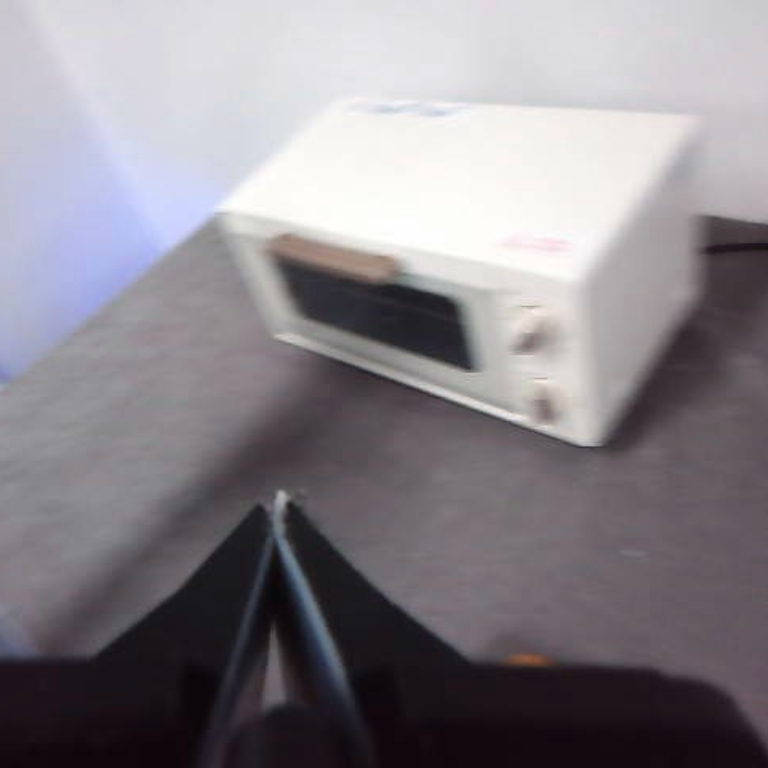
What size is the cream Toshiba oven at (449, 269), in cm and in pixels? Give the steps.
True size ≈ 42.9 cm
Edge pixels: (236, 259), (700, 282)
Size in the image = √((700 - 236)² + (282 - 259)²) = 465 px
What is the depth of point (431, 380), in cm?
67.5
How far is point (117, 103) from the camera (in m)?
1.428
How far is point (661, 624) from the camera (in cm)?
50.0
